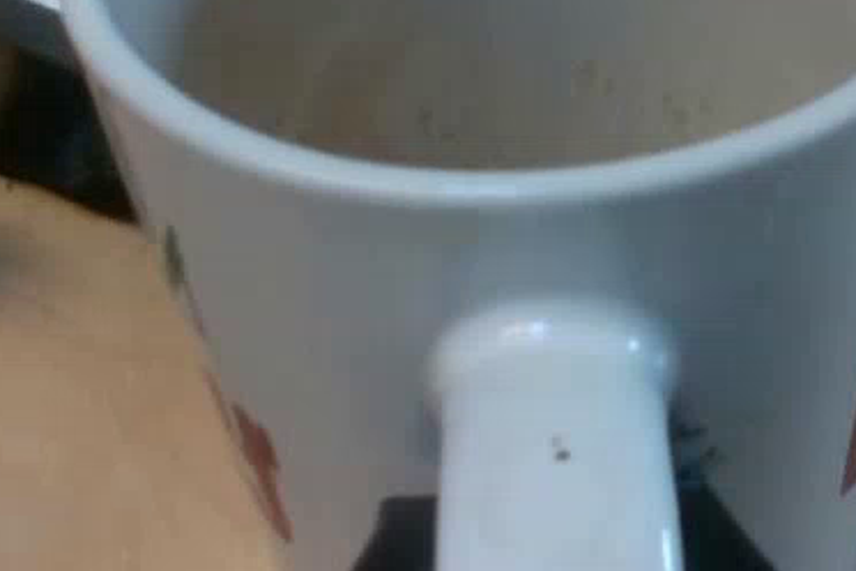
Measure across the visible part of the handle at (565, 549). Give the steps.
Real size ≈ 1.6 cm
Edge pixels: (437, 554), (678, 546)
Size in pixels = √((678 - 437)² + (554 - 546)²) = 241 px
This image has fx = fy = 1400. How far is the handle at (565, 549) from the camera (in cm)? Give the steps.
Distance from the camera = focal length × real size / size in pixels = 1400 × 1.6 / 241 = 9.3 cm
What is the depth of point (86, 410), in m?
0.33
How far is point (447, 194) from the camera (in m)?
0.10
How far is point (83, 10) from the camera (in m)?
0.11
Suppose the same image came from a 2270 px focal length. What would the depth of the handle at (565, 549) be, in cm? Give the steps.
Distance from the camera = focal length × real size / size in pixels = 2270 × 1.6 / 241 = 15.1 cm
